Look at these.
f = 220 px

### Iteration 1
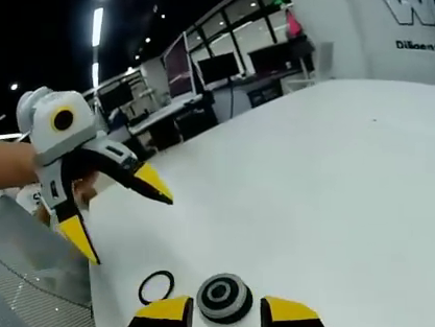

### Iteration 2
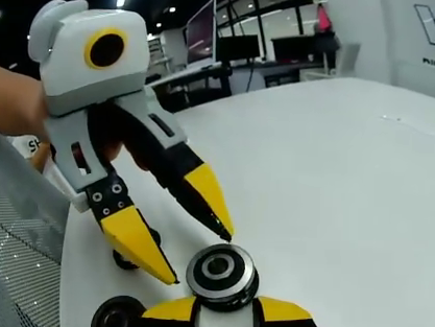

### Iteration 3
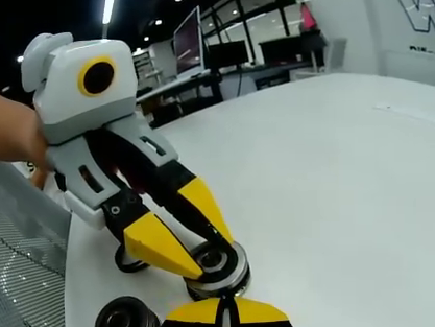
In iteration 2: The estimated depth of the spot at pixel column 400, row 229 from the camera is 0.13m.

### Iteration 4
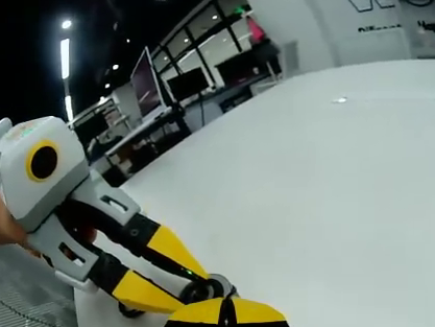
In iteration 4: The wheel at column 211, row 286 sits 0.13m from the camera.

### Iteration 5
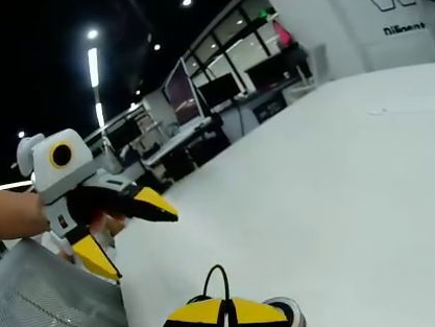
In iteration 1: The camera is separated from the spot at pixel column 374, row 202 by 0.20m.
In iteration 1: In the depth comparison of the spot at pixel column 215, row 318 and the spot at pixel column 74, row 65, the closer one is the spot at pixel column 215, row 318.
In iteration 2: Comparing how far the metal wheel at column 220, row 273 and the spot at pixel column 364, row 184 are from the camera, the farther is the spot at pixel column 364, row 184.
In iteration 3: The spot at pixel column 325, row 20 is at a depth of 1.70m.
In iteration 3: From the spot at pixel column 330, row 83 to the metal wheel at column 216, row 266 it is 0.75m.
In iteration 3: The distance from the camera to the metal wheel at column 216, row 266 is 0.12m.
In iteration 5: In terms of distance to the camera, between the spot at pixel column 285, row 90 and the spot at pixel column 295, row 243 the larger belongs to the spot at pixel column 285, row 90.
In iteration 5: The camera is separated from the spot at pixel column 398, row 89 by 0.43m.
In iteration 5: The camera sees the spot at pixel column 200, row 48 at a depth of 4.01m.
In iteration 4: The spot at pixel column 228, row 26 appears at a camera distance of 3.06m.
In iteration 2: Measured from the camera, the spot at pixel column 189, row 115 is 0.55m away.
